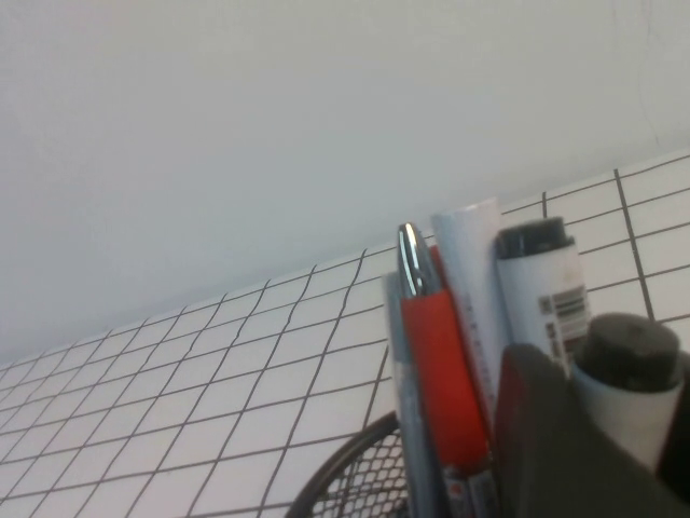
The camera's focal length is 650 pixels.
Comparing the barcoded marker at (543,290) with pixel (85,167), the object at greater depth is pixel (85,167).
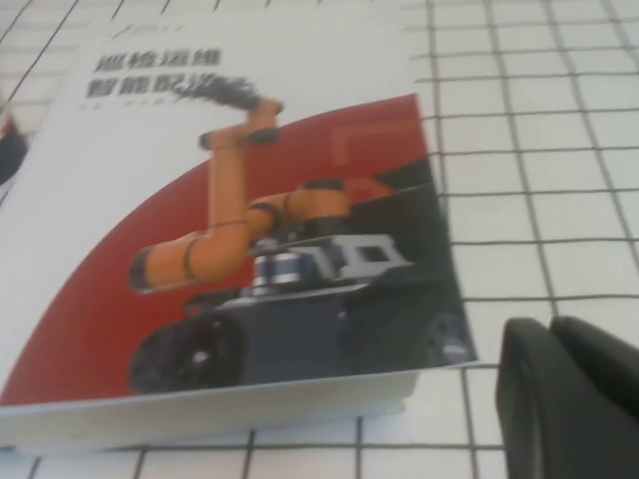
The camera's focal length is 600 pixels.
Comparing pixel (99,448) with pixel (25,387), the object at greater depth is pixel (99,448).
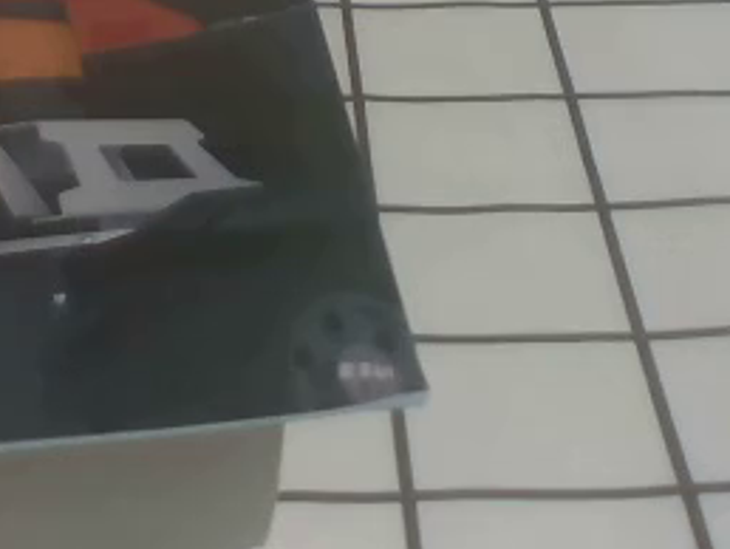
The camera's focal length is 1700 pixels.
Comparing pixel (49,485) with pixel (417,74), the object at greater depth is pixel (417,74).
